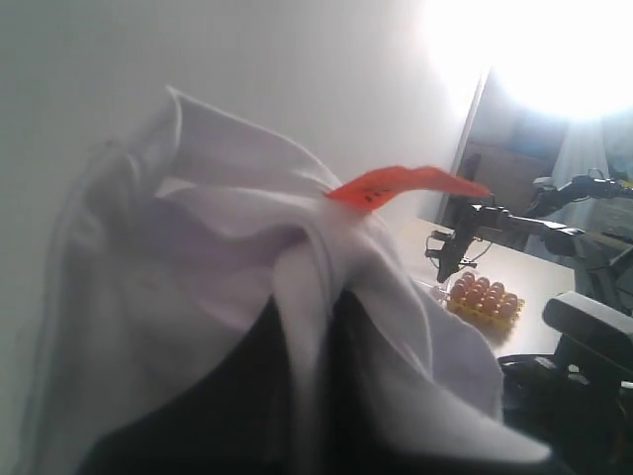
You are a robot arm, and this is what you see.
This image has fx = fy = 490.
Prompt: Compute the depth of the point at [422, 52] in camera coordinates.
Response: 1471 millimetres or so.

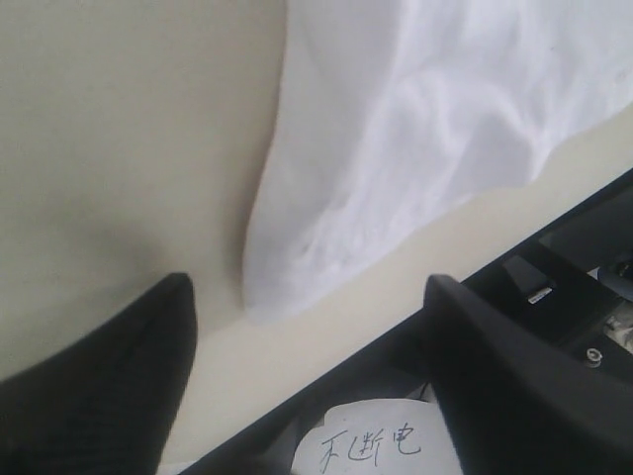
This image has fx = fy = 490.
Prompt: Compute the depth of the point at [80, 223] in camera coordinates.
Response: 100 millimetres or so.

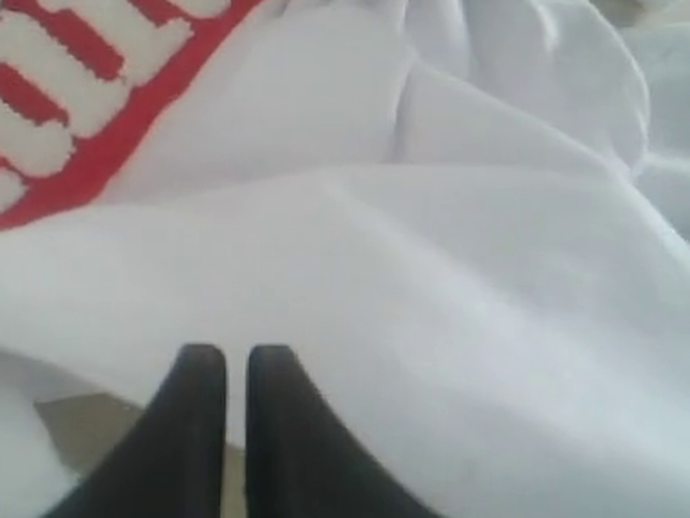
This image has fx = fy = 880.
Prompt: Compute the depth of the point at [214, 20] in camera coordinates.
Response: 257 millimetres or so.

